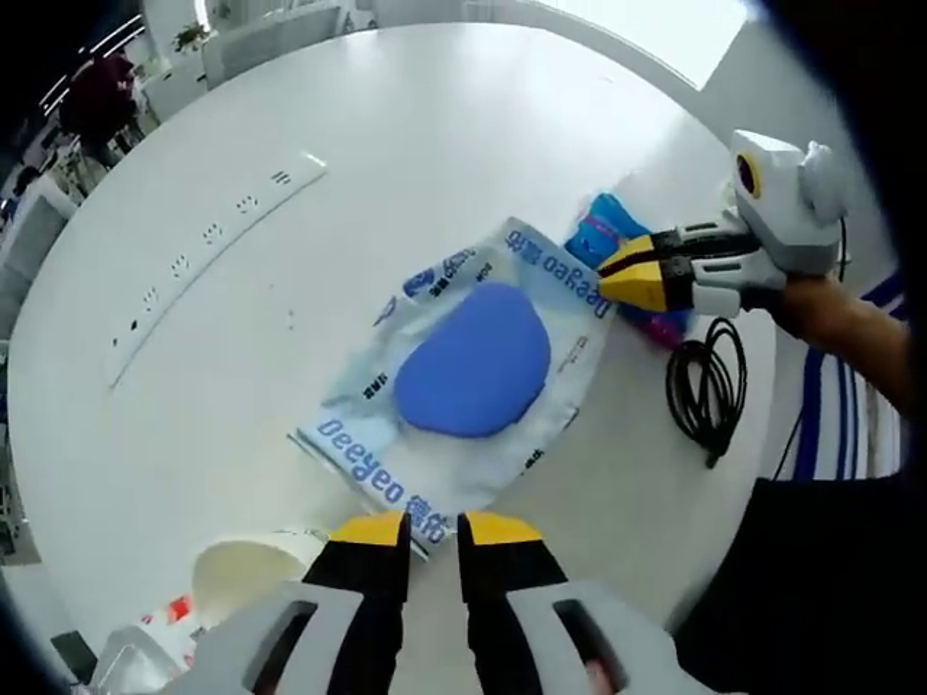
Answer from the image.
Q1. Determine the physical width of the white wipes packet at [478, 377].
Options: 5.4 inches | 8.1 inches
A1. 5.4 inches

Q2. how far between the long white power strip at [203, 254] and the blue tissue pack at [606, 229]
Options: 20.7 inches | 14.4 inches | 42.8 inches | 29.8 inches
A2. 14.4 inches

Q3. Let me know the depth of the blue tissue pack at [606, 229].
Options: 13.4 inches | 21.4 inches | 8.4 inches | 5.3 inches
A3. 8.4 inches

Q4. Tell me the distance from the viewpoint to the round white table at [435, 131].
Options: 10.4 inches | 6.5 inches
A4. 10.4 inches

Q5. Please report the distance between the lens and the white wipes packet at [478, 377].
Options: 12.5 inches | 7.3 inches | 21.4 inches | 4.3 inches
A5. 7.3 inches

